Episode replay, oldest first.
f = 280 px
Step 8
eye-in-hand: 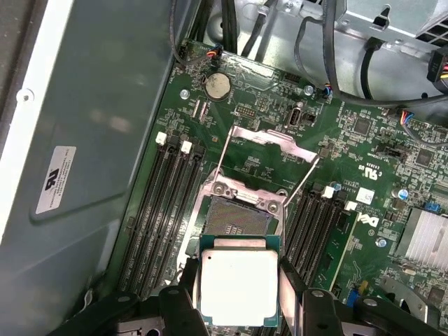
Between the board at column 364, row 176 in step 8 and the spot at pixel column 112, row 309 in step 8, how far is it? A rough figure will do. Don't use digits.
Two hundred twelve millimetres.
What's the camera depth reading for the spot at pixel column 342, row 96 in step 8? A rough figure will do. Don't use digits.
Two hundred twelve millimetres.
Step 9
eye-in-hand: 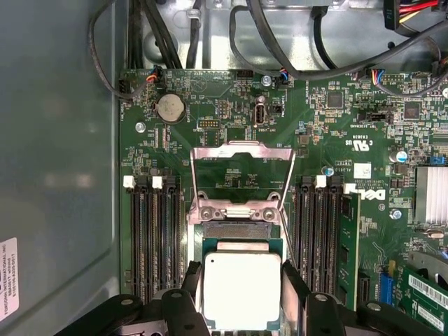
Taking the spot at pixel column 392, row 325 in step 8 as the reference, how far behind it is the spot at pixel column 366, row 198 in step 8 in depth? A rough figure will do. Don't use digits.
One hundred thirty-eight millimetres.
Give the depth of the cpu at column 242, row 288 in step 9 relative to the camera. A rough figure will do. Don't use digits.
One hundred forty-seven millimetres.
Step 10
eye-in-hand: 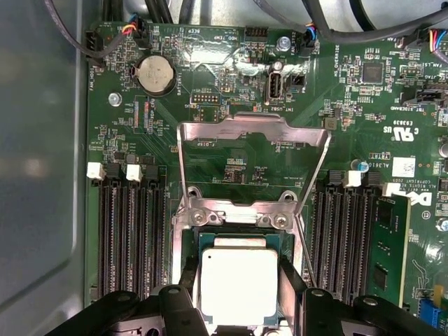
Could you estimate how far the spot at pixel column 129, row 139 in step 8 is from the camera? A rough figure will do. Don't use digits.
One hundred ninety-one millimetres.
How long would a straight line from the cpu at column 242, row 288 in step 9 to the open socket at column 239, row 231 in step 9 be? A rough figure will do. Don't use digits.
Thirty millimetres.
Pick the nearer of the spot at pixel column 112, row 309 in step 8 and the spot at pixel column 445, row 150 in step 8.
The spot at pixel column 112, row 309 in step 8.
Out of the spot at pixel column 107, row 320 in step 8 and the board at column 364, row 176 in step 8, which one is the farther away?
The board at column 364, row 176 in step 8.
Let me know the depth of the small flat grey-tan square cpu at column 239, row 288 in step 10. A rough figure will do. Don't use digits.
One hundred fifty-five millimetres.
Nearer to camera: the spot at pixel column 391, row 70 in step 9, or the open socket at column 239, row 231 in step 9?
The open socket at column 239, row 231 in step 9.
